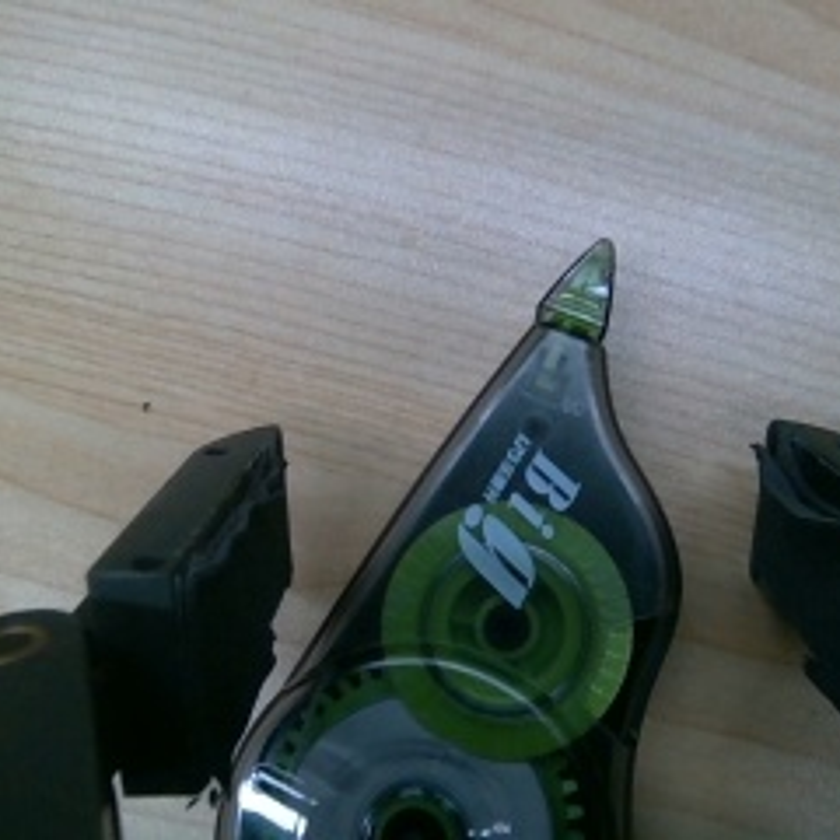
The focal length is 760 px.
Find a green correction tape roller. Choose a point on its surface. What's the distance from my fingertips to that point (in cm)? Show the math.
Where the fingertips would meet: at (517, 464), depth ≈ 11.2 cm
Green correction tape roller: at (446, 729), depth ≈ 9.0 cm
Ahead = object depth - fingertip depth = 9.0 - 11.2 = -2.2 cm
Right of the fingertips ≈ -1.0 cm
Down from the fingertips ≈ 3.0 cm
Straight-line distance = √(ahead² + right² + down²) = √((-2.2)² + (-1.0)² + 3.0²) = 3.9 cm
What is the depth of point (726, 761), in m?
0.102
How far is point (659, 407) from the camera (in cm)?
11.1
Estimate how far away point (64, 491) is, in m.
0.115
